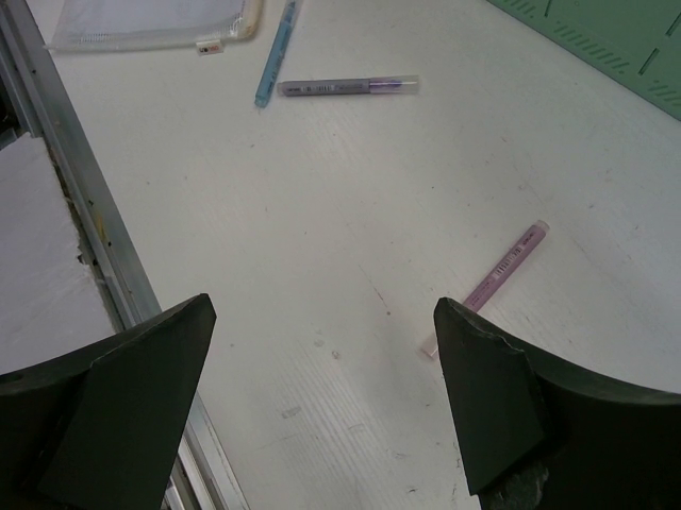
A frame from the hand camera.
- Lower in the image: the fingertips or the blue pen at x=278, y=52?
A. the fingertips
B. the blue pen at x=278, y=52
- A
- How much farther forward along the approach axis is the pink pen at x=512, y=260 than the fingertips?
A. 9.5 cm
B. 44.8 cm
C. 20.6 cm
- A
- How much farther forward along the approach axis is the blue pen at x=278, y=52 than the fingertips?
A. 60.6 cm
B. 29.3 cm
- B
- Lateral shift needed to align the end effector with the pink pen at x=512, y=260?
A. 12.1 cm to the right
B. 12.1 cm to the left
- A
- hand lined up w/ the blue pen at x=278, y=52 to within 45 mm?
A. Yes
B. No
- B
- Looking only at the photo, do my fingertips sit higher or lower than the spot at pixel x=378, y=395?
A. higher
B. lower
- A
